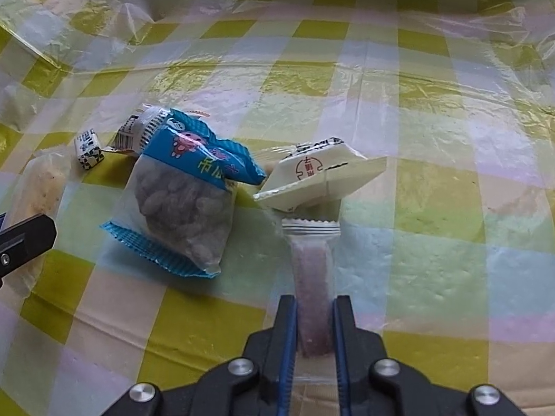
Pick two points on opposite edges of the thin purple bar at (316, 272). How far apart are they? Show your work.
True size ≈ 5.5 cm
Opposite edges: (310, 220), (326, 355)
Size in pixels = sqrt((326 - 310)^2 + (355 - 220)^2) = 136 px
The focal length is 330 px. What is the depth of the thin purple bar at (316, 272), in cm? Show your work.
Depth = focal length * true size / size in pixels = 330 * 5.5 / 136 = 13.3 cm
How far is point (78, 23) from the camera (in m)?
0.29
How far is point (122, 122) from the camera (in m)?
0.24
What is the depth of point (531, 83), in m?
0.26
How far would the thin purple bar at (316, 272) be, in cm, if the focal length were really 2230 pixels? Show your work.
Depth = focal length * true size / size in pixels = 2230 * 5.5 / 136 = 90.2 cm
